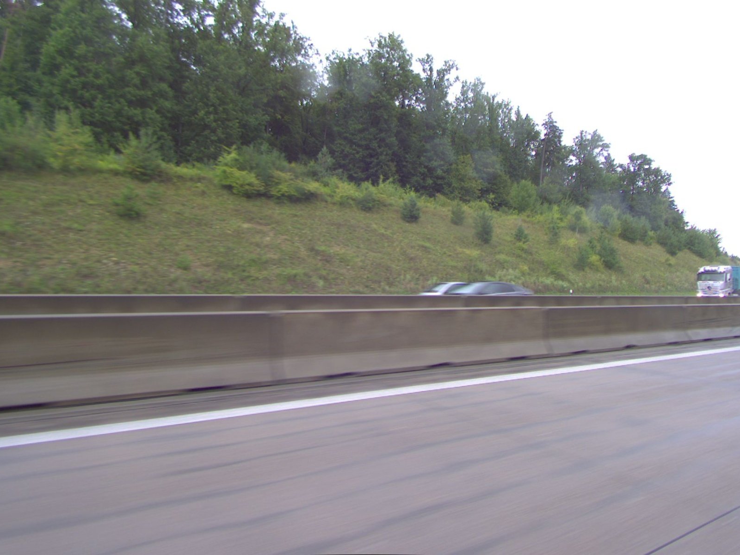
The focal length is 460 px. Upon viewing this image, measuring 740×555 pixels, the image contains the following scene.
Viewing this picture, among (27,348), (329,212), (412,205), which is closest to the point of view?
(27,348)

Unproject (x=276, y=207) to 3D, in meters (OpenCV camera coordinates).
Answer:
(-7.93, -5.65, 38.64)

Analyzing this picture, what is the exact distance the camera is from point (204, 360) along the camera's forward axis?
6.25 metres

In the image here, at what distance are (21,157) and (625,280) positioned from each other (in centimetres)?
6106

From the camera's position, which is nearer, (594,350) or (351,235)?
(594,350)

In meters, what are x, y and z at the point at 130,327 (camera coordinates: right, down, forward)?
(-3.05, 0.61, 5.79)

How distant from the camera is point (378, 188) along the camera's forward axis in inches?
1902

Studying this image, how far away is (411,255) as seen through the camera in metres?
40.0

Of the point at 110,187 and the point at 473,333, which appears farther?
the point at 110,187

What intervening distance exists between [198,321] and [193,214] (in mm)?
29790

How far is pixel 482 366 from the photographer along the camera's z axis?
7.92 meters

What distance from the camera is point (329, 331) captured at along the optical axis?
7.20 metres

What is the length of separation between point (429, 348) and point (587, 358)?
3.28 metres

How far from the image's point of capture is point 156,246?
2913 centimetres

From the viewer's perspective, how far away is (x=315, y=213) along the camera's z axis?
133 feet

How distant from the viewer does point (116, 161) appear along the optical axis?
3543cm

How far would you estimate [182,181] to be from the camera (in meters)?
37.3

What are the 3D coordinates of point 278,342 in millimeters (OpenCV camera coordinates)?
(-1355, 925, 6766)

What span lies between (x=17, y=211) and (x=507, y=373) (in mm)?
31491

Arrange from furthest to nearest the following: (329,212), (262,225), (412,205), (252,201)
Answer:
1. (412,205)
2. (329,212)
3. (252,201)
4. (262,225)

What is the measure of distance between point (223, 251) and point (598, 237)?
160 ft

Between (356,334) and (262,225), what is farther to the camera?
(262,225)

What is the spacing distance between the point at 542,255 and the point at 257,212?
1240 inches
